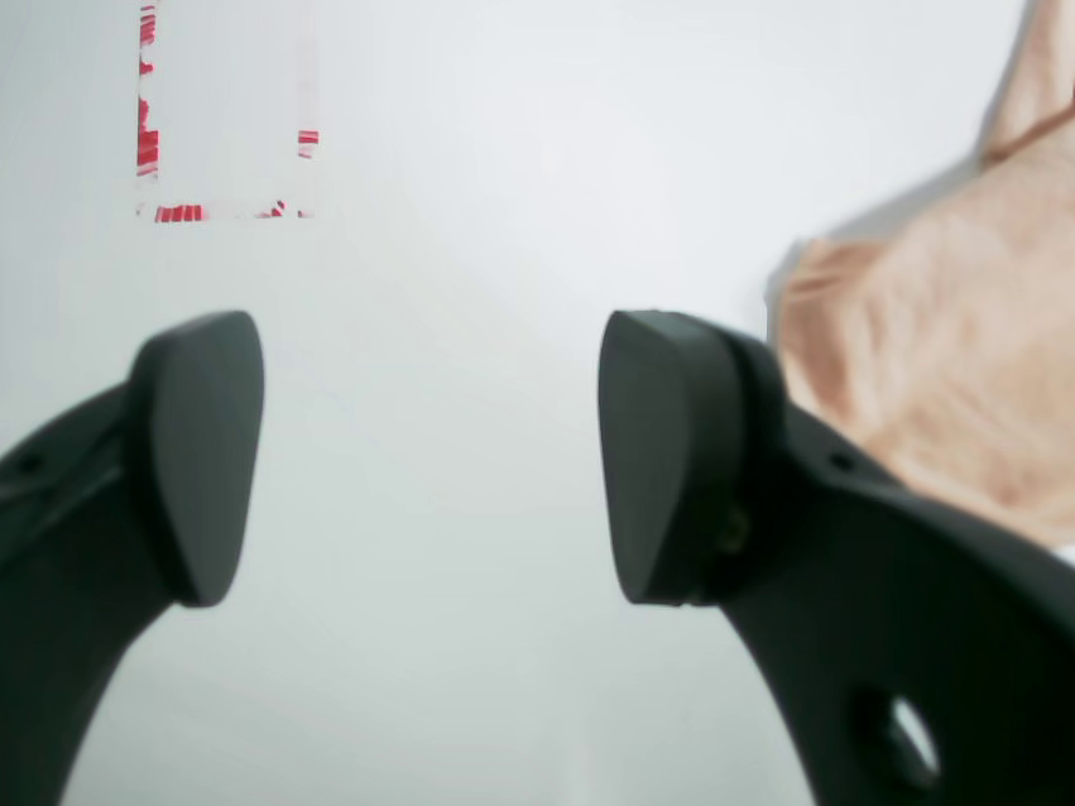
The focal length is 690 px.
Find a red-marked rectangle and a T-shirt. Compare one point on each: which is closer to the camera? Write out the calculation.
Red-marked rectangle: at (220, 73), depth ~ 32.4 cm
T-shirt: at (1041, 316), depth ~ 27.9 cm
Comparison: 27.9 < 32.4
Answer: T-shirt
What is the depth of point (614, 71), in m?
0.317
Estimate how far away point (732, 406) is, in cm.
7.8
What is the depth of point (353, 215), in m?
0.305
